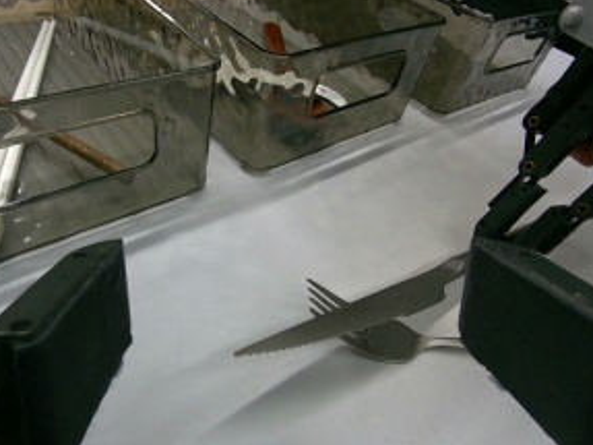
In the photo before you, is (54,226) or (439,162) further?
(439,162)

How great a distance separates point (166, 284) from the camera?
0.670 ft

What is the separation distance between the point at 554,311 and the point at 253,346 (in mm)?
134

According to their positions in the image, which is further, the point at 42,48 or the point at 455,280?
the point at 42,48

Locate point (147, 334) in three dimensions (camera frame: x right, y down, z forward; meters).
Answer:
(-0.063, 0.047, 0.185)

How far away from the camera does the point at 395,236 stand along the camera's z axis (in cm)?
26.1

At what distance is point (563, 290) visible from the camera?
0.250ft

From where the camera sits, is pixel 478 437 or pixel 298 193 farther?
pixel 298 193

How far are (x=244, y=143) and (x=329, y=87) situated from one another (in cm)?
12.6

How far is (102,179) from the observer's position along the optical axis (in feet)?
0.660

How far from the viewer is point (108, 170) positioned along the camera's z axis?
0.747 feet

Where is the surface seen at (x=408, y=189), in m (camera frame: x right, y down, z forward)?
(0.071, -0.021, 0.296)

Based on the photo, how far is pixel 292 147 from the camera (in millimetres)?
278

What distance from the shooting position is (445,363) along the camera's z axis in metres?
0.208

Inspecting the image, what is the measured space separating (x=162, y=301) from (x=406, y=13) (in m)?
0.266

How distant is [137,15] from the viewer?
0.257 m

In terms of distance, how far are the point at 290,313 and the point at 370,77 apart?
0.674 ft

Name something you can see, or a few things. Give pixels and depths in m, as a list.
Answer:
- knife [358,313]: 0.214 m
- fork [385,344]: 0.207 m
